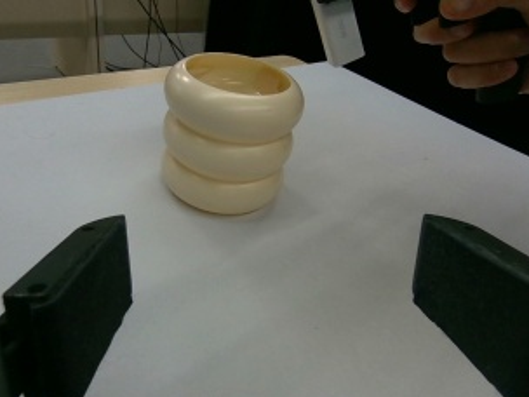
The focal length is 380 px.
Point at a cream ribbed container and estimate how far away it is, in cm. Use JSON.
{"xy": [234, 98], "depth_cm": 24.9}
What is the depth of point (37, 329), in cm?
6.4
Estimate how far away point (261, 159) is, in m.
0.269
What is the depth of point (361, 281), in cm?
28.0
